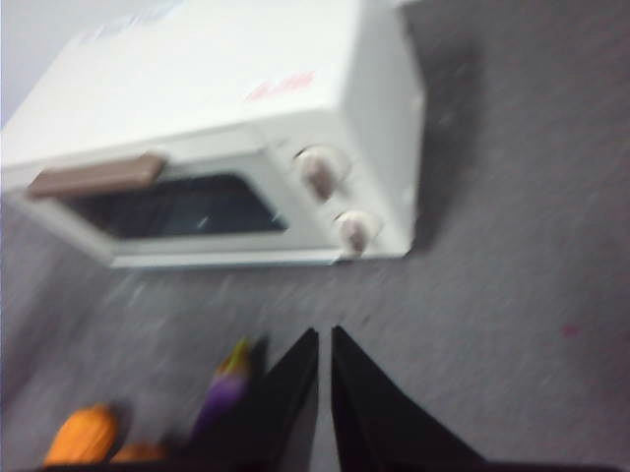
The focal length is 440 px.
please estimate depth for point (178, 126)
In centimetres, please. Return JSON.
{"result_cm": 30.0}
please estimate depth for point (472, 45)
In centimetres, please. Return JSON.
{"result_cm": 54.4}
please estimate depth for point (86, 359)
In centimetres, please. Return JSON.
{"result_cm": 49.6}
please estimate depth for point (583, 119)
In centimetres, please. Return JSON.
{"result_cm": 42.5}
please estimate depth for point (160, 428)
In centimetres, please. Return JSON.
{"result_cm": 41.2}
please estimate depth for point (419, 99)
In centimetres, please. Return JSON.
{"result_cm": 45.7}
